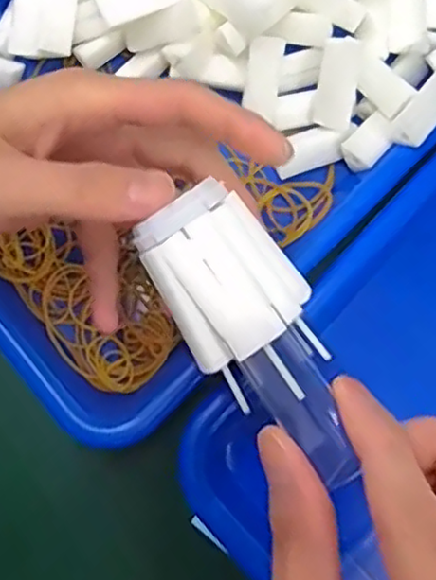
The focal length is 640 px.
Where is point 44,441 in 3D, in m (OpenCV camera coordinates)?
(-0.148, 0.120, 0.568)

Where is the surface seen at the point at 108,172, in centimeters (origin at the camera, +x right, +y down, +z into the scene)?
(-3.8, -4.1, 21.6)

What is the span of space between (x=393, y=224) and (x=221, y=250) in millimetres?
133

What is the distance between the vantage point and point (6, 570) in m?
0.526

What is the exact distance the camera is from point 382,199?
0.316 meters

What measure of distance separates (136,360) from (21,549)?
0.946ft

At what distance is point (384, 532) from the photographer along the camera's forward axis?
19.6cm

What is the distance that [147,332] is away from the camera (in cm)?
32.1

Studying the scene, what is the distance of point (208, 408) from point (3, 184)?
14.2 cm

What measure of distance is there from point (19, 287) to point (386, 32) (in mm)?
232

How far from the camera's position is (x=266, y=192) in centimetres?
33.5

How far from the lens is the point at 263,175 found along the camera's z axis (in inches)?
13.15

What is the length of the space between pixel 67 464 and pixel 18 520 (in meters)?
0.053

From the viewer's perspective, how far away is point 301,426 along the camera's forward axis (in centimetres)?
23.9

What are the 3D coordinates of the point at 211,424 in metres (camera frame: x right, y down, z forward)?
(-0.004, 0.054, 0.302)

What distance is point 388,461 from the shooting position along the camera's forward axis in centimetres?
19.8

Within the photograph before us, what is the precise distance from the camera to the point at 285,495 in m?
0.211
